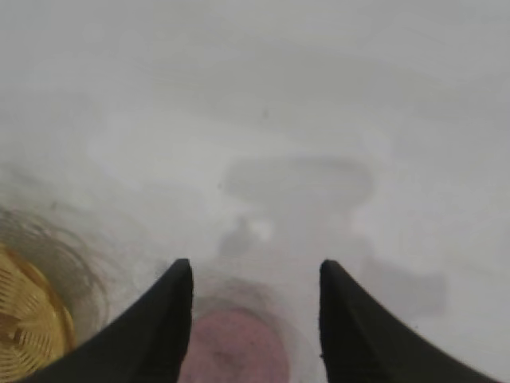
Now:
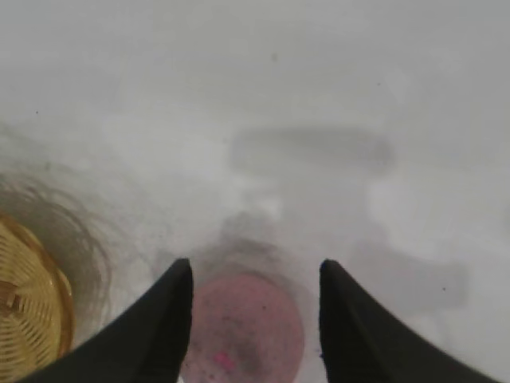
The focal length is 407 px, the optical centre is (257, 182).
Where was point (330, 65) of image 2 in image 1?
[315, 120]
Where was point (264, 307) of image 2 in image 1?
[252, 342]
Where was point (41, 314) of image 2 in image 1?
[41, 347]
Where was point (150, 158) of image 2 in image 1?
[149, 200]
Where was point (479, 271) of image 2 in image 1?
[449, 311]
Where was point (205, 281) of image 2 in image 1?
[198, 316]
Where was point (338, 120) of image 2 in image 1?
[322, 169]
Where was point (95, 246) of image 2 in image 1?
[95, 282]
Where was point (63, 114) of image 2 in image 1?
[70, 158]
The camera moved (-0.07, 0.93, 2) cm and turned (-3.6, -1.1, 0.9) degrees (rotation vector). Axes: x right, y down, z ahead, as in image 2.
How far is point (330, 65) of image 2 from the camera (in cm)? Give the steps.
Match in image 1: (315, 120)
Lens distortion: small
Corrected for the turn = (315, 120) rotated by (3.6, 1.1, -0.9) degrees = (323, 92)
Disparity in y = 92 − 65 = 27 px
Pixels from centre = 92 − 182 = -90 px
Depth = (focal length × move down − pixels from centre × move ahead) / disparity = (407 × 0.93 − (-90) × 2) / 27 = (378.51 − (-180)) / 27 = 558.51 / 27 = 20.7 cm
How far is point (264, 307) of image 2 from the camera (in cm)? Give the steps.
Match in image 1: (252, 342)
Lens distortion: small
Corrected for the turn = (252, 342) rotated by (3.6, 1.1, -0.9) degrees = (262, 313)
Disparity in y = 313 − 307 = 6 px, too small to triangulate
Depth ≈ 20.4 cm
